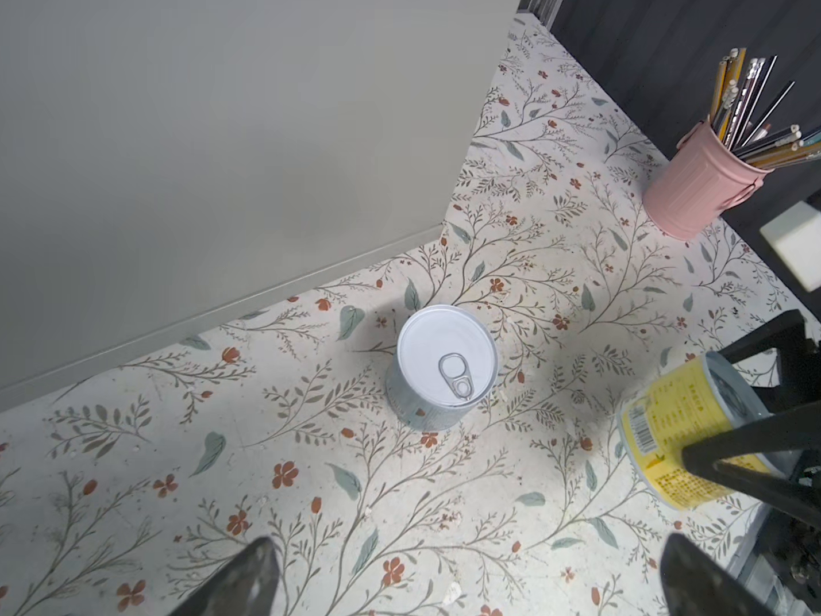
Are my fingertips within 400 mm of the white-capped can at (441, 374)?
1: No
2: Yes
2
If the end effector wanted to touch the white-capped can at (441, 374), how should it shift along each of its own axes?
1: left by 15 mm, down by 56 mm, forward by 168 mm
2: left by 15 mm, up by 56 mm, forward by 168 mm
1
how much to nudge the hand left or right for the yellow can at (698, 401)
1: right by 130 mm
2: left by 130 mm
1
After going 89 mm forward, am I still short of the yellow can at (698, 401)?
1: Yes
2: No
1
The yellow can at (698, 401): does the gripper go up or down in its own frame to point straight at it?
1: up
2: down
2
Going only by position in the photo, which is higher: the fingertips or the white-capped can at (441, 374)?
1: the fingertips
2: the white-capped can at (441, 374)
2
